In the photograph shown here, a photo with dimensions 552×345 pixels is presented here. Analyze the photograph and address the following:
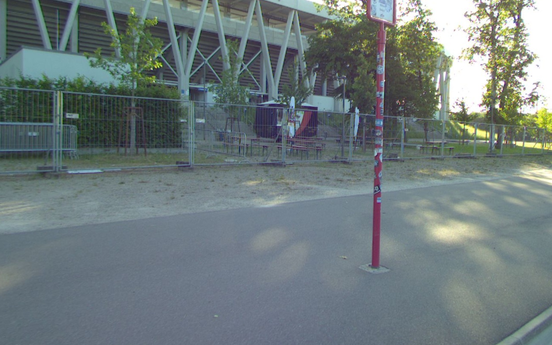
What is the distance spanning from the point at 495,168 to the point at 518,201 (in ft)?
29.2

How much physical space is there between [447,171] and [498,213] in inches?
300

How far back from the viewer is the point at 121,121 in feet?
50.6

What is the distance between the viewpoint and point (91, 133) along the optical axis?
16.5 meters

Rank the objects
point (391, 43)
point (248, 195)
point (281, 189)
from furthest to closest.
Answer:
point (281, 189)
point (248, 195)
point (391, 43)

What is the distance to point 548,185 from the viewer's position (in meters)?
12.0

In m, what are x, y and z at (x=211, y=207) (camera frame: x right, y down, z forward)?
(-1.07, 0.55, 7.22)

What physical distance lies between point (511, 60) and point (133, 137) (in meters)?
28.4

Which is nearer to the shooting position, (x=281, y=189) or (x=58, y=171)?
(x=281, y=189)

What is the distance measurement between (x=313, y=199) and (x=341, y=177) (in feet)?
11.4

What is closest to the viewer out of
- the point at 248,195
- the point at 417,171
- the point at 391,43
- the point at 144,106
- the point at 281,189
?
the point at 391,43

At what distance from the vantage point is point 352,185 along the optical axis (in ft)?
34.8

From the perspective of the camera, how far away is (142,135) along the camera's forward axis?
57.7ft

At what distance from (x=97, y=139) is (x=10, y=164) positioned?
5.00 metres

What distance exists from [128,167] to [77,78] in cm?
520

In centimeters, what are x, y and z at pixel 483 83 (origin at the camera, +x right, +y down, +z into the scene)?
(1898, -783, 3791)

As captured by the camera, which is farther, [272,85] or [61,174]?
[272,85]

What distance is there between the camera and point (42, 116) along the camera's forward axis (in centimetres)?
1523

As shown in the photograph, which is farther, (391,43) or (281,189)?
(281,189)

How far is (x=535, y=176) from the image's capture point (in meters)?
14.7

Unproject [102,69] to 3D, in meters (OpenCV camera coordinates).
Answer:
(-7.24, -4.15, 17.78)

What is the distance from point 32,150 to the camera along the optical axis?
14.8 m

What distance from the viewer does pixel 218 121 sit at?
51.9 meters
